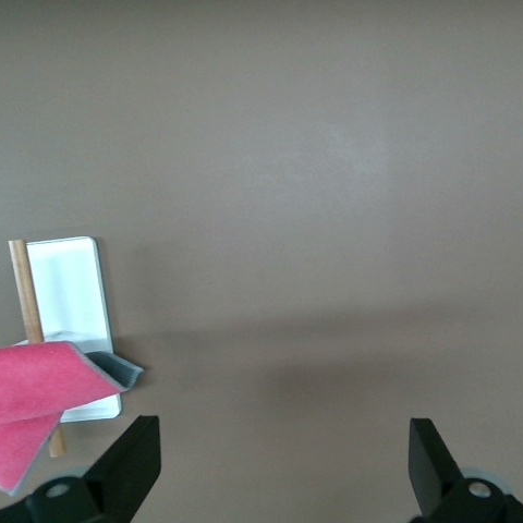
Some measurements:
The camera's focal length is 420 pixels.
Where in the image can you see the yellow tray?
Not in view

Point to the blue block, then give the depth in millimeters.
No blue block visible

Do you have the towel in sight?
Yes

